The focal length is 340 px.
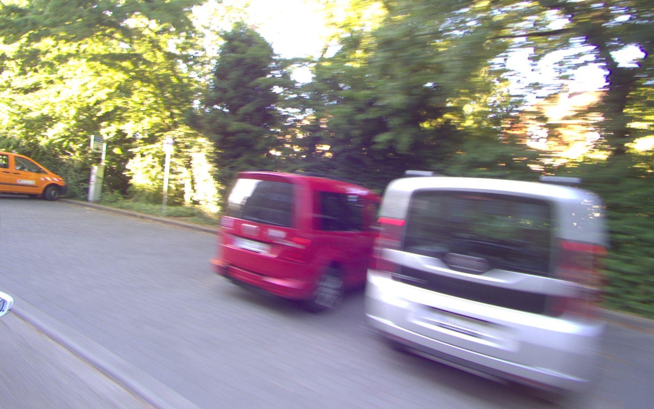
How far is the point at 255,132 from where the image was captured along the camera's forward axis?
10806mm

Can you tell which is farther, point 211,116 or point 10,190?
point 10,190

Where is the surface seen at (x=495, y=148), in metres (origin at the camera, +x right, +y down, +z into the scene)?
(3.87, -1.46, 7.80)

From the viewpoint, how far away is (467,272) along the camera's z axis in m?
2.81

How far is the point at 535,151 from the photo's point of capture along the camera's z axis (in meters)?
8.17

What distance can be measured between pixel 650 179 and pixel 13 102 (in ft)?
84.0

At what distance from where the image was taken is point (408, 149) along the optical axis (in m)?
8.97

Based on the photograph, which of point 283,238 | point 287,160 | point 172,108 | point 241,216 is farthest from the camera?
point 172,108

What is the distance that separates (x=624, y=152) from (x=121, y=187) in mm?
21290

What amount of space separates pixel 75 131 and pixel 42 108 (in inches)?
78.7

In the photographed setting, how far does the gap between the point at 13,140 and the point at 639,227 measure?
75.3 feet

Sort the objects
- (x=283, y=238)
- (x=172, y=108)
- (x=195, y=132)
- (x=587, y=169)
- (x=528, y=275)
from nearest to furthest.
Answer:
(x=528, y=275) → (x=283, y=238) → (x=587, y=169) → (x=172, y=108) → (x=195, y=132)

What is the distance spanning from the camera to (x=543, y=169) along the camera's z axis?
7.10 metres

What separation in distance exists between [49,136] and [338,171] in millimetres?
13691

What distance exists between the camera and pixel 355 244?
16.5 feet

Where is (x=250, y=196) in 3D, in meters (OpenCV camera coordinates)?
(-1.05, -0.23, 4.52)

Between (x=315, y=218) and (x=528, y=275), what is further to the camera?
(x=315, y=218)

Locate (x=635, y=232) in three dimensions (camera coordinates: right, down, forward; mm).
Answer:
(5570, 338, 6106)

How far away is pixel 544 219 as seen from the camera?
8.61 feet

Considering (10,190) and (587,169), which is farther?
(10,190)

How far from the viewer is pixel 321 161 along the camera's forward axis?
10.2 meters

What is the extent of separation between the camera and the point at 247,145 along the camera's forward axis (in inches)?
460

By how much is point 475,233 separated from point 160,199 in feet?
49.9
